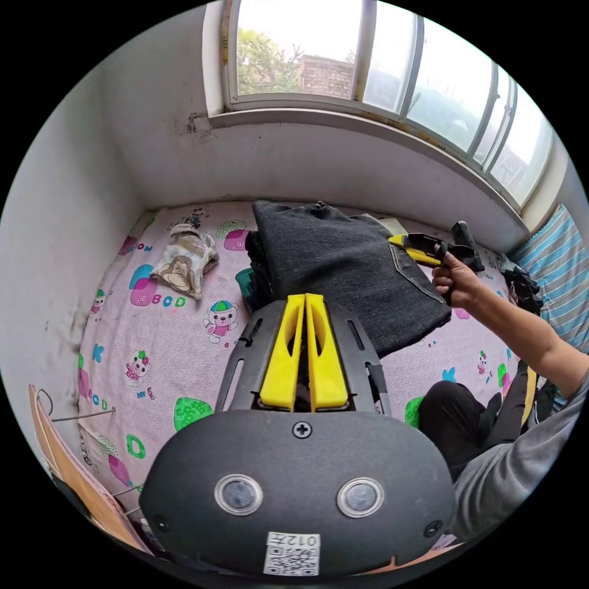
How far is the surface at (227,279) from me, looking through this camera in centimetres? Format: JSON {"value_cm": 57.2}
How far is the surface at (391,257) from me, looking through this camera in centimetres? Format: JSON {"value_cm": 26.7}
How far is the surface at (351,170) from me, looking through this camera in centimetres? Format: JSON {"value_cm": 64.4}
